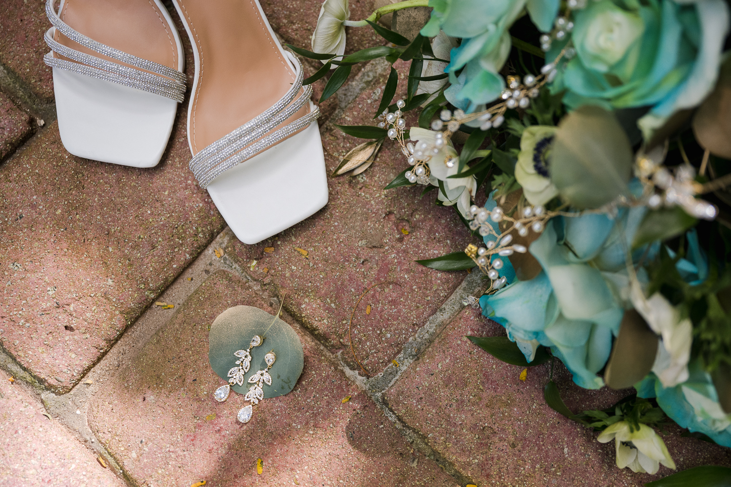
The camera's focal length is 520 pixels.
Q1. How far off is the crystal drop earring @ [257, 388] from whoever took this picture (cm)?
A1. 35.1

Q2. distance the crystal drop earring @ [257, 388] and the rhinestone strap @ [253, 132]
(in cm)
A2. 17.4

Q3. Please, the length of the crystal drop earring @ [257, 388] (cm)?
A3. 5.3

